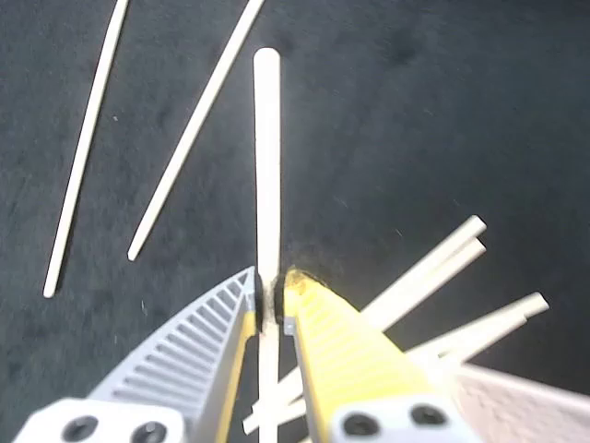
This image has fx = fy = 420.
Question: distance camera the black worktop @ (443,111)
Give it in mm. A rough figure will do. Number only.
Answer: 267

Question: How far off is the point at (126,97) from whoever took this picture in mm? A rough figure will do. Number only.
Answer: 259

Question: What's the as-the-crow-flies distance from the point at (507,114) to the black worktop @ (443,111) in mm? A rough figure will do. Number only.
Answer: 41

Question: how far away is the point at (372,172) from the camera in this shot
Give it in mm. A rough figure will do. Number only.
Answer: 267

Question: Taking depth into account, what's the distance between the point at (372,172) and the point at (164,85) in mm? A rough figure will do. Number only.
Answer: 141

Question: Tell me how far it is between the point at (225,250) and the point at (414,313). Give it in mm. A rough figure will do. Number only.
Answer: 129

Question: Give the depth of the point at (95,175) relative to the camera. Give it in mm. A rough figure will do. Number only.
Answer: 261

